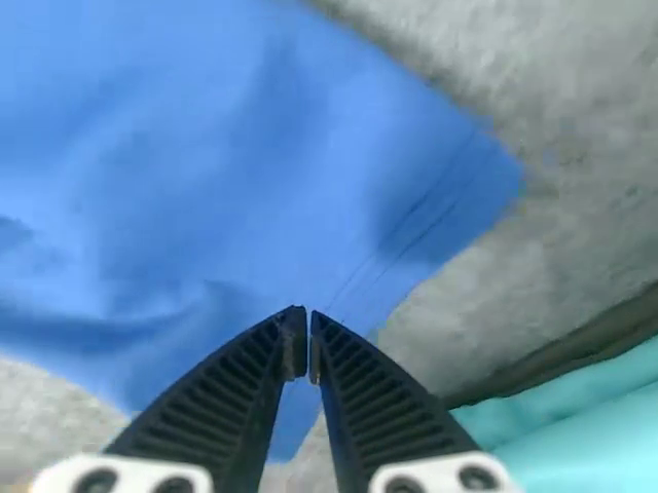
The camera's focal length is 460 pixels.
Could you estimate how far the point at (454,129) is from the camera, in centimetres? 13.6 cm
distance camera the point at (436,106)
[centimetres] 13.3 cm
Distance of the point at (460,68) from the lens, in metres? 0.128 m
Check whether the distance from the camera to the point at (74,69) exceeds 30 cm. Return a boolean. False
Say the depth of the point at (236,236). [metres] 0.160 m
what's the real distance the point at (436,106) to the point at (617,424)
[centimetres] 10.3 cm
